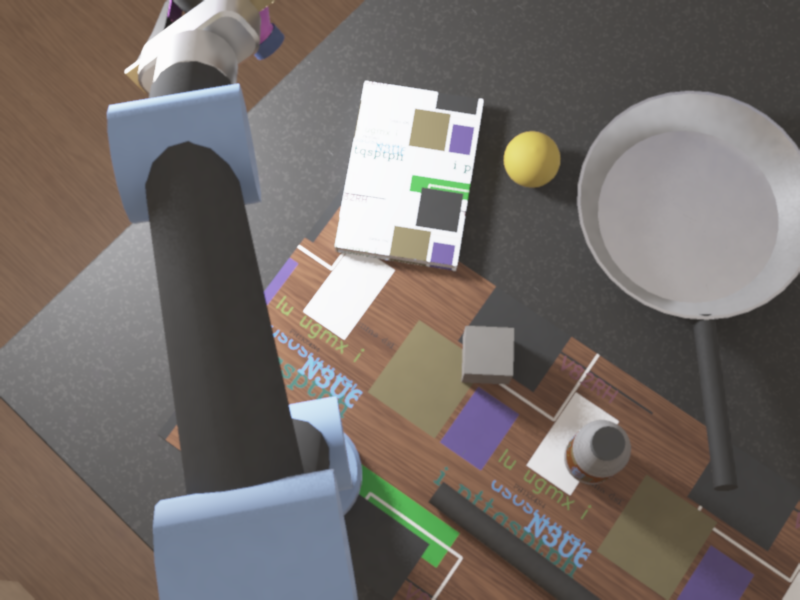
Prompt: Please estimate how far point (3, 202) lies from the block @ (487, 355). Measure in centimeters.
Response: 124cm.

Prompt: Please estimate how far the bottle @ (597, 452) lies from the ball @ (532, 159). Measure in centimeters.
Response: 31cm.

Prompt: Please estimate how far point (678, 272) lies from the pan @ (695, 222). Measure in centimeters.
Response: 6cm.

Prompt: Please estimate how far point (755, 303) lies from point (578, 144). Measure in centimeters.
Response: 25cm.

